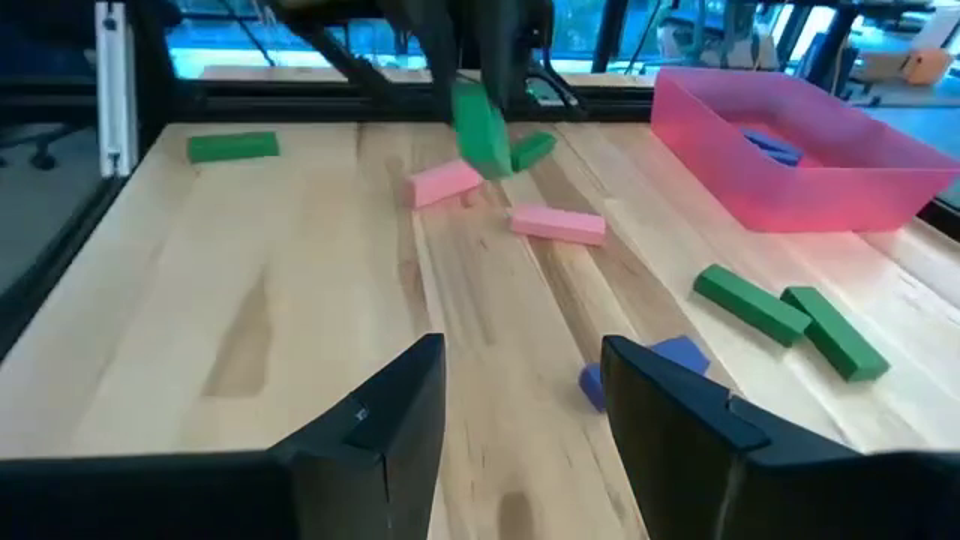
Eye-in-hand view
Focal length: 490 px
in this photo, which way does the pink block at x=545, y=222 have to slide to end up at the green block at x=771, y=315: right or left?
right
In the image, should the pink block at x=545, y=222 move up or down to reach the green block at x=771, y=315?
down
